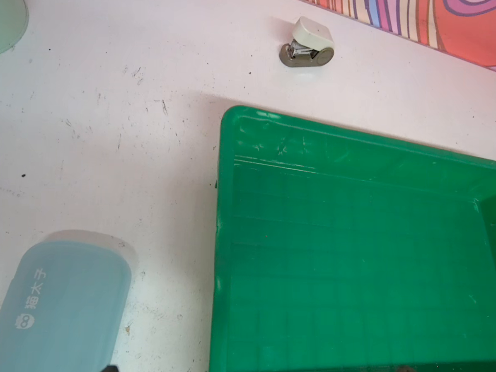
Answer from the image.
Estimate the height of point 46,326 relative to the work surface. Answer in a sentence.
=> It's 1.8 cm up.
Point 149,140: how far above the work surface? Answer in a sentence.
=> Its height is 0.0 cm.
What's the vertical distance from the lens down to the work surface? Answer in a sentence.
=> It's 25.2 cm up.
